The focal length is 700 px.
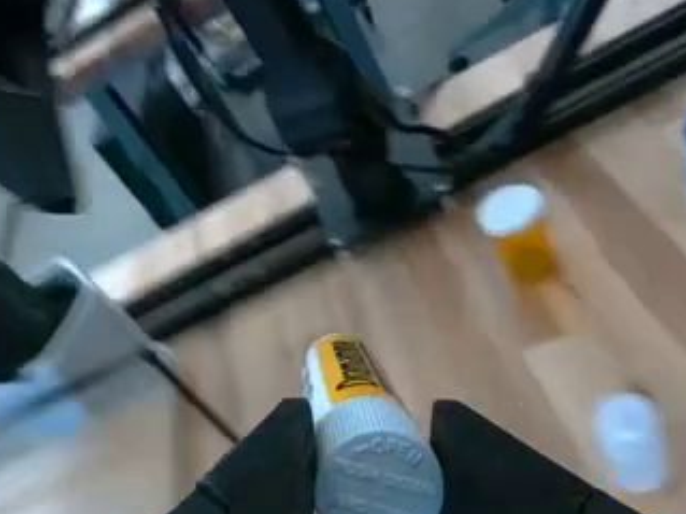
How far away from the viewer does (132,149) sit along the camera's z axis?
5.778 ft

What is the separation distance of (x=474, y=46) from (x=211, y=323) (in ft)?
6.566

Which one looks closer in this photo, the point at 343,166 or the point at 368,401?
the point at 368,401

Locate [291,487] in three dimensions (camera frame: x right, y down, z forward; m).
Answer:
(-0.006, 0.025, 0.073)

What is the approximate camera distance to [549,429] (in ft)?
1.493

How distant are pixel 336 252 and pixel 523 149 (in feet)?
0.650

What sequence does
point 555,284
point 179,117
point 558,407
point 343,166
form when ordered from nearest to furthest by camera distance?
1. point 558,407
2. point 555,284
3. point 343,166
4. point 179,117

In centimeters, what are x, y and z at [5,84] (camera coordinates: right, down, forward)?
(-8.4, -4.3, 17.3)

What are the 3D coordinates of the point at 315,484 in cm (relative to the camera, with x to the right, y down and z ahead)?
(-0.4, 3.0, 9.0)

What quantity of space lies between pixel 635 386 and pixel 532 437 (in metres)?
0.074

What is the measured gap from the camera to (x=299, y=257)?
2.246 feet

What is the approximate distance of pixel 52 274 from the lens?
60.4 centimetres

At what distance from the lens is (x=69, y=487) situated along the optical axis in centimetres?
39.4

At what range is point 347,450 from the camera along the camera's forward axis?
0.299 feet

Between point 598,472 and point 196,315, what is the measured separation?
0.422 meters

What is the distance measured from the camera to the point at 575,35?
0.599 metres

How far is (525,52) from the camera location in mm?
772

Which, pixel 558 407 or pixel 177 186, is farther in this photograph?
pixel 177 186

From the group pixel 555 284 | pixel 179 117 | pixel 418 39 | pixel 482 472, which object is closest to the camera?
pixel 482 472

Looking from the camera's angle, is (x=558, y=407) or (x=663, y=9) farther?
(x=663, y=9)

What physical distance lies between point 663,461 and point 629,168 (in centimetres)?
28.1

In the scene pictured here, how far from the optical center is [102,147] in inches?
84.17

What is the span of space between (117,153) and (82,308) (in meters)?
1.700
